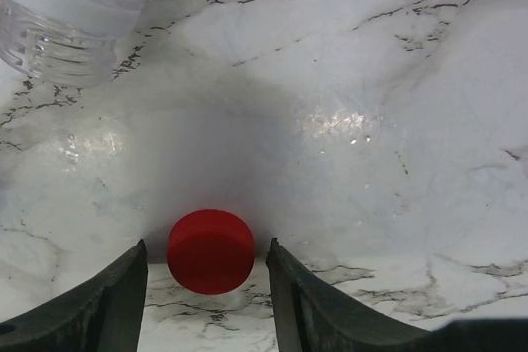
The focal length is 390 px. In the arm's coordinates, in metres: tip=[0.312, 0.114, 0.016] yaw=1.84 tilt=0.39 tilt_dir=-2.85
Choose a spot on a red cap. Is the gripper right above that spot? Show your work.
Red cap: pixel (210, 250)
Spot straight below the gripper: (207, 255)
Error right in the image ≈ 0.001 m
Error up in the image ≈ 0.008 m
Image right, in the arm's axes = (cos(yaw), sin(yaw)) = (cos(1.84), sin(1.84)) = (-0.266, 0.964)
Image up, in the arm's axes = (-sin(yaw), cos(yaw)) = (-0.964, -0.266)
Move = error right × image right + error up × image up = 0.001 × (-0.266, 0.964) + 0.008 × (-0.964, -0.266) = (-0.008, -0.001) m
Target = tip + move = (0.312, 0.114) + (-0.008, -0.001) = (0.304, 0.113) m
Length of the move = √((-0.008)² + (-0.001)²) = 0.008 m
Lined up (within 0.02 m)? 0.008 < 0.02, so yes
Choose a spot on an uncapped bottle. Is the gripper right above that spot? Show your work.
Uncapped bottle: pixel (66, 21)
Spot straight below the gripper: (207, 255)
Error right in the image ≈ -0.024 m
Error up in the image ≈ 0.083 m
Image right, in the arm's axes = (cos(yaw), sin(yaw)) = (cos(1.84), sin(1.84)) = (-0.266, 0.964)
Image up, in the arm's axes = (-sin(yaw), cos(yaw)) = (-0.964, -0.266)
Move = error right × image right + error up × image up = -0.024 × (-0.266, 0.964) + 0.083 × (-0.964, -0.266) = (-0.074, -0.045) m
Target = tip + move = (0.312, 0.114) + (-0.074, -0.045) = (0.238, 0.069) m
Length of the move = √((-0.074)² + (-0.045)²) = 0.087 m
Lined up (within 0.02 m)? 0.087 ≥ 0.02, so no
